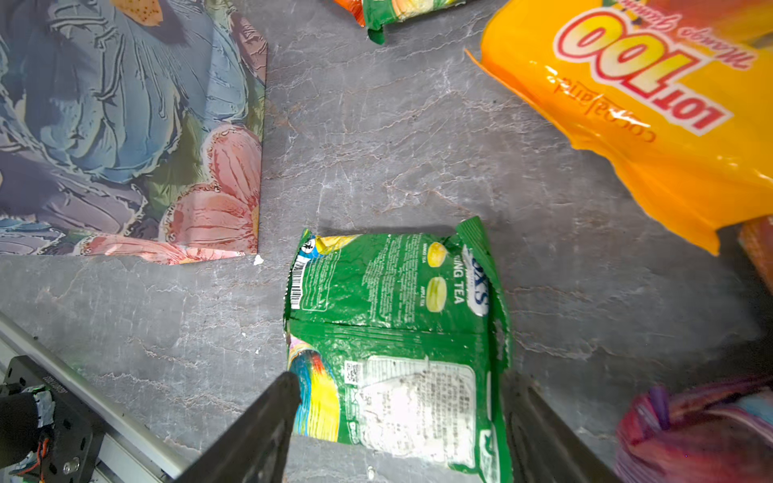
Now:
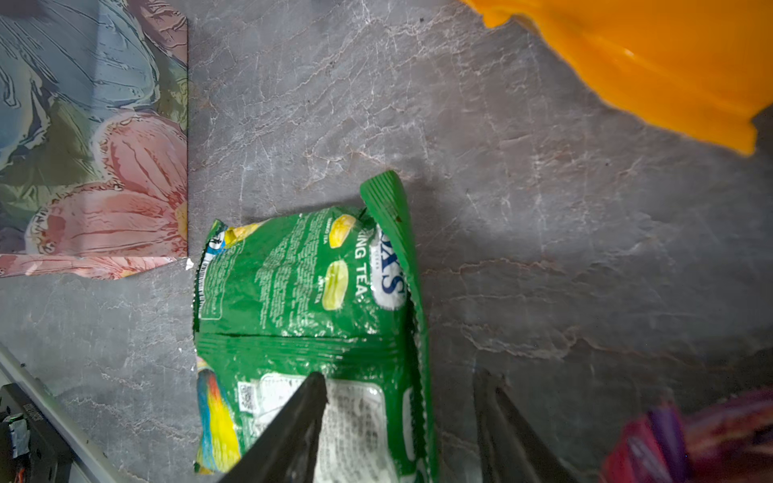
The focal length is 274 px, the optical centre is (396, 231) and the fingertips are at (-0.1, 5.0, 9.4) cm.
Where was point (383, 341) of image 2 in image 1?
[475, 337]
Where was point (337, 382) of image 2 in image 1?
[437, 363]
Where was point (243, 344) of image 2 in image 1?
[352, 332]
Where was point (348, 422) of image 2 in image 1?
[444, 391]
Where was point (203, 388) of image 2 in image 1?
[306, 364]
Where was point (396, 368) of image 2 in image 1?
[484, 356]
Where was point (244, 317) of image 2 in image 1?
[353, 311]
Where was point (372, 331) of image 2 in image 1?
[467, 329]
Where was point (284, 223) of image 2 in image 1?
[374, 239]
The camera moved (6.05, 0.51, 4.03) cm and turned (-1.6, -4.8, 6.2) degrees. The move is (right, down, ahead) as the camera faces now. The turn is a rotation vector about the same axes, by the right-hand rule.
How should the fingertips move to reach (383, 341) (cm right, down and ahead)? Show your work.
In image 1: (475, 337)
Lens distortion: small
Without the rotation = (475, 337) rotated by (1.6, 4.8, -6.2) degrees = (511, 321)
Parallax in x = 511 - 383 = 128 px
Pixels from centre = 511 - 396 = 115 px
Depth = (focal length × move right - pixels from centre × move ahead) / parallax = (274 × 6.05 - 115 × 4.03) / 128 = (1657.7 - 463.45) / 128 = 1194.25 / 128 = 9.3 cm
Right of the camera ≈ -0.4 cm
Down from the camera ≈ 3.5 cm
From the fingertips = (right, down, depth) - fingertips = (-0.4, 3.5, 9.3) - (-0.1, 5.0, 9.4) = (-0.3, -1.5, -0.1) cm
Between the fingers? maybe
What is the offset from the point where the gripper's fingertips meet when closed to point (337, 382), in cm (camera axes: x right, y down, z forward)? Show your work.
In image 1: (437, 363)
Lens distortion: small
Without the rotation = (437, 363) rotated by (1.6, 4.8, -6.2) degrees = (474, 350)
Parallax in x = 474 - 337 = 137 px
Pixels from centre = 474 - 396 = 78 px
Depth = (focal length × move right - pixels from centre × move ahead) / parallax = (274 × 6.05 - 78 × 4.03) / 137 = (1657.7 - 314.34) / 137 = 1343.36 / 137 = 9.8 cm
Right of the camera ≈ -2.1 cm
Down from the camera ≈ 5.1 cm
From the fingertips = (right, down, depth) - fingertips = (-2.1, 5.1, 9.8) - (-0.1, 5.0, 9.4) = (-2.0, 0.1, 0.4) cm
Between the fingers? maybe
